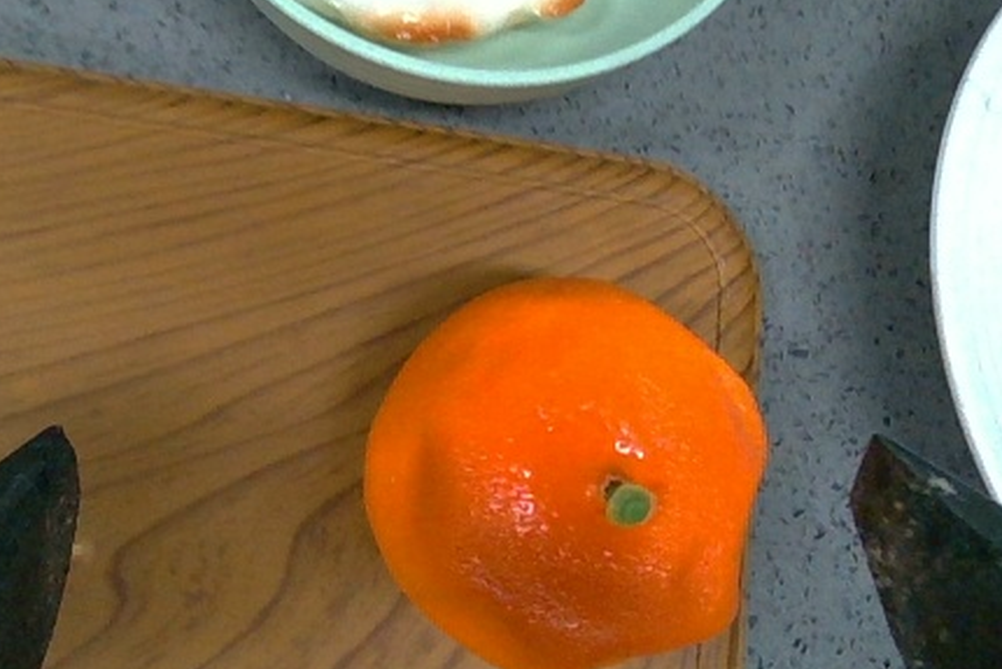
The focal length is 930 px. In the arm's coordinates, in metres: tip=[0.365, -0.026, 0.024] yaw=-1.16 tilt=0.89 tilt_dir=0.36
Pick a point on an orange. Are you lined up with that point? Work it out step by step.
Orange: pixel (565, 476)
Going straight down, the gripper lands at: (400, 535)
Error right in the picture ≈ 0.026 m
Error up in the picture ≈ 0.009 m
Picture right, in the arm's axes = (cos(yaw), sin(yaw)) = (cos(-1.16), sin(-1.16)) = (0.399, -0.917)
Picture up, in the arm's axes = (-sin(yaw), cos(yaw)) = (0.917, 0.399)
Move = error right * picture right + error up * picture up = 0.026 * (0.399, -0.917) + 0.009 * (0.917, 0.399) = (0.019, -0.020) m
Target = tip + move = (0.365, -0.026) + (0.019, -0.020) = (0.384, -0.046) m
Distance to move = sqrt(0.019^2 + (-0.020)^2) = 0.028 m
Lined up (within 0.02 m)? 0.028 >= 0.02, so no
